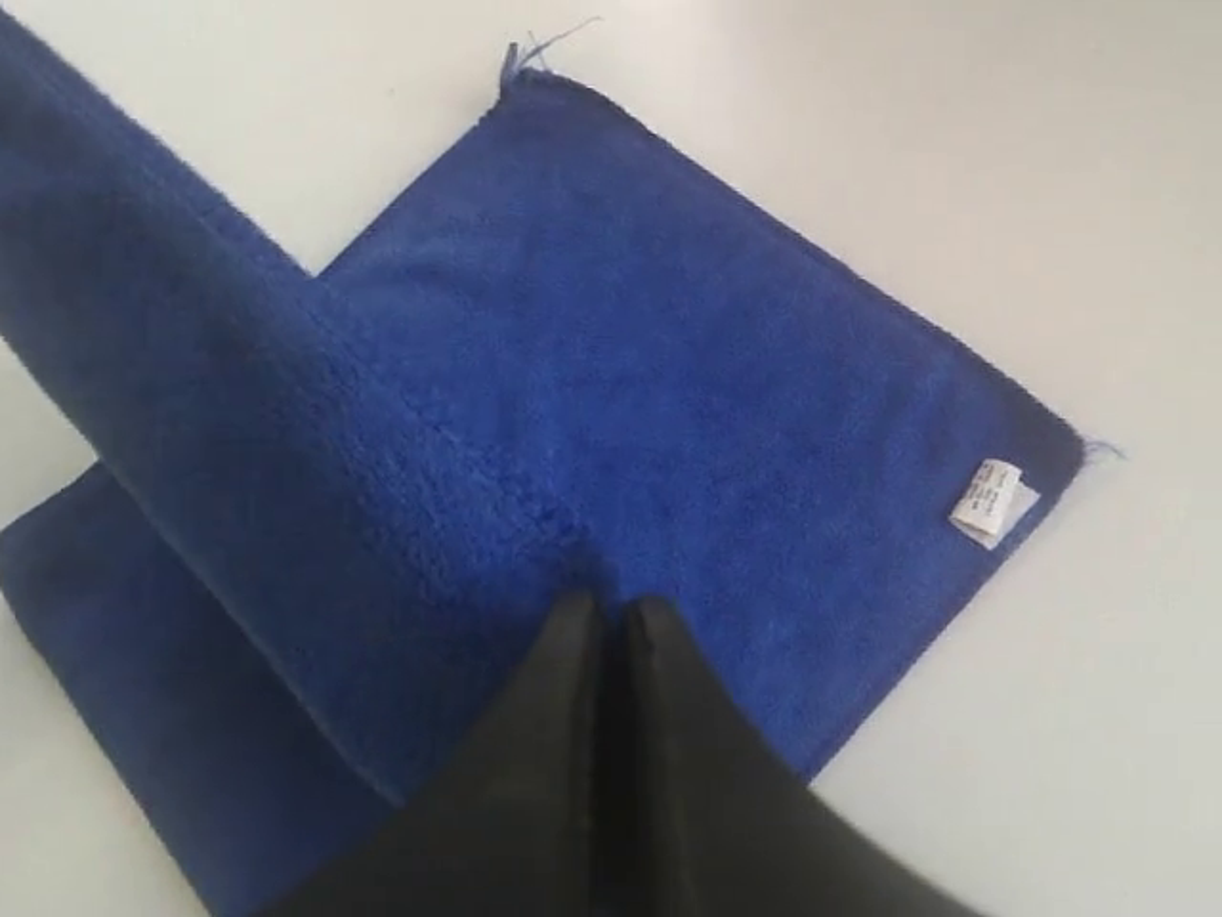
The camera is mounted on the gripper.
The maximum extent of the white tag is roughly 0.029 metres.
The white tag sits 0.322 metres from the camera.
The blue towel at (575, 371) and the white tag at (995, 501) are 0.156 metres apart.
